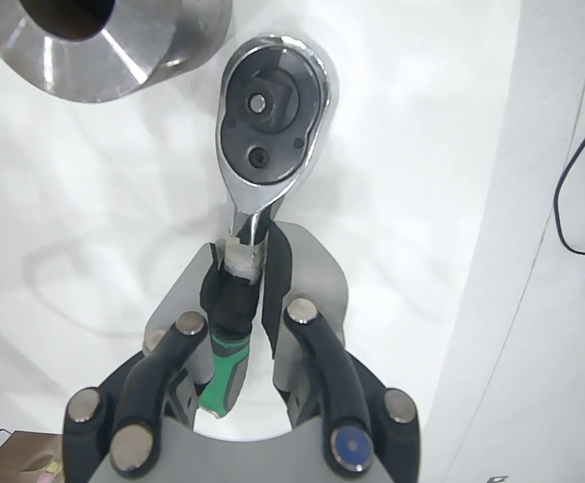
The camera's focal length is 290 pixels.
Tell me if the wrench @ <269, 111> is beyond 40 millimetres from the camera. True or false?
Answer:
true
I'd like to know how much farther the point at <397, 194> is than the metal cylinder @ <74, 2> from where the camera is. I need it in millimeters.
Answer:
73 millimetres
I want to know how far the point at <120, 235> is from the camera. I need it in millimeters.
Answer:
128 millimetres
The point at <395, 335> and the point at <448, 100>: which is further from the camera?
Answer:
the point at <395, 335>
how far apart the point at <395, 335> and the metal cylinder @ <74, 2>
I need it in millimeters.
Answer:
185 millimetres
Given 60 millimetres, is the point at <371, 228> nearer the camera than that? True or false?
Answer:
false
